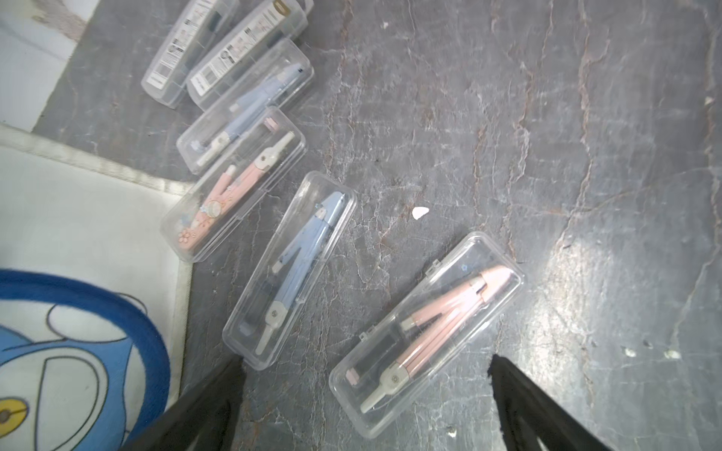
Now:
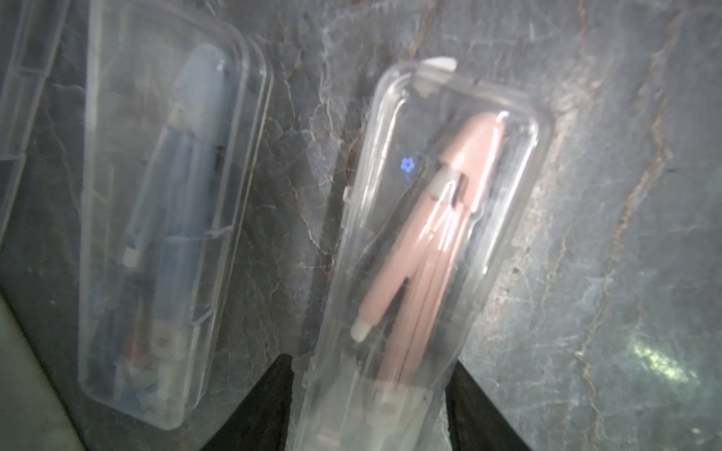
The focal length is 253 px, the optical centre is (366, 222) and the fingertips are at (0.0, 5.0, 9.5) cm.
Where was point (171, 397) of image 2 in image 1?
[262, 353]
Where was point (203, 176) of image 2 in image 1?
[321, 237]
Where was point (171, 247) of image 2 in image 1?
[299, 263]
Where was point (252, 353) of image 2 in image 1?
[311, 337]
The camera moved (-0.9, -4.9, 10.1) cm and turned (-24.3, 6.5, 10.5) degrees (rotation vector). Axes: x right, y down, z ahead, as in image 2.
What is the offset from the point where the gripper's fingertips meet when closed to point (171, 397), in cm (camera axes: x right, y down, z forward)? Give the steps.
Same point in image 1: (262, 353)
Lens distortion: small
With the camera's turn undone = (262, 353) rotated by (24.3, -6.5, -10.5) degrees = (257, 256)
Parallax in y = 256 - 397 = -141 px
Pixels from centre = 256 - 222 = 34 px
Depth = (focal length * move down - pixels from centre * move ahead) / parallax = (253 * (-4.9) - 34 * 10.1) / (-141) = (-1239.7 - 343.4) / (-141) = -1583.1 / (-141) = 11.2 cm
Right of the camera ≈ -8.7 cm
Down from the camera ≈ 7.3 cm
Offset = (right, down, depth) - fingertips = (-8.7, 7.3, 11.2) - (0.0, 5.0, 9.5) = (-8.7, 2.3, 1.7) cm
Between the fingers? no
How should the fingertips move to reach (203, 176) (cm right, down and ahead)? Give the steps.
Same point in image 1: (321, 237)
Lens distortion: small
With the camera's turn undone = (321, 237) rotated by (24.3, -6.5, -10.5) degrees = (280, 137)
Parallax in x = 280 - 203 = 77 px
Pixels from centre = 280 - 366 = -86 px
Depth = (focal length * move right - pixels from centre * move ahead) / parallax = (253 * (-0.9) - (-86) * 10.1) / 77 = (-227.7 - (-868.6)) / 77 = 640.9 / 77 = 8.3 cm
Right of the camera = (x - centre x) * depth / focal length = (203 - 366) * 8.3 / 253 = -5.3 cm
Down from the camera = (y - centre y) * depth / focal length = (176 - 222) * 8.3 / 253 = -1.5 cm
Offset = (right, down, depth) - fingertips = (-5.3, -1.5, 8.3) - (0.0, 5.0, 9.5) = (-5.3, -6.5, -1.2) cm
Between the fingers? no
